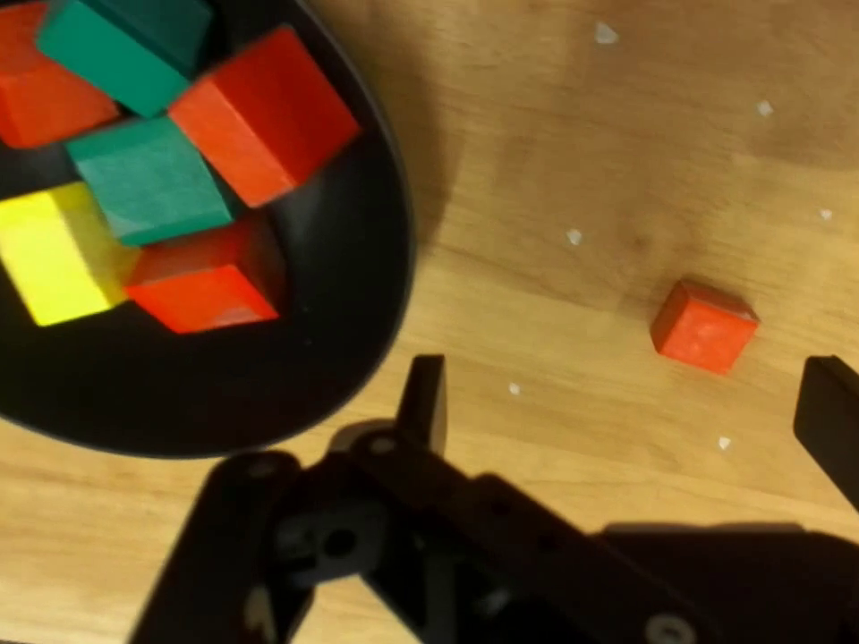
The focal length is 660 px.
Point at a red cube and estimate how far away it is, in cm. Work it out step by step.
Location: (705, 327)
Opposite edges: (659, 310), (747, 343)
Size in pixels = √((747 - 659)² + (343 - 310)²) = 94 px
Actual size ≈ 3.7 cm
Depth = focal length × actual size / size in pixels = 660 × 3.7 / 94 = 26.0 cm
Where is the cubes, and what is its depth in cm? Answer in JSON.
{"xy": [156, 184], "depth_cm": 20.8}
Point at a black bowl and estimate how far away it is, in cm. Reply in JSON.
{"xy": [347, 267], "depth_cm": 23.6}
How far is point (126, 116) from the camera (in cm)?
21.2
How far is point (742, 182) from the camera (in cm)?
24.5
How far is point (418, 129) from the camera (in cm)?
23.2
